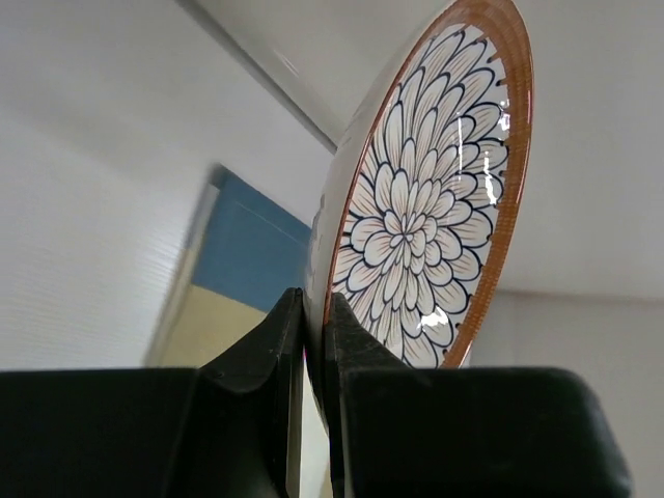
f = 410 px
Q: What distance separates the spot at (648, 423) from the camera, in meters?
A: around 0.755 m
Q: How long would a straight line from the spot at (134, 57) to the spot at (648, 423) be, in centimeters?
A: around 98.5 cm
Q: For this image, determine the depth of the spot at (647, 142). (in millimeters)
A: around 382 mm
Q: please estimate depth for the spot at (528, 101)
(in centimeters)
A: around 20.9 cm
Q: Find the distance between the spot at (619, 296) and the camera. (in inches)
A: around 30.5 in
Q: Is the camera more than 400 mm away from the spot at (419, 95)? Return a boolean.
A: false
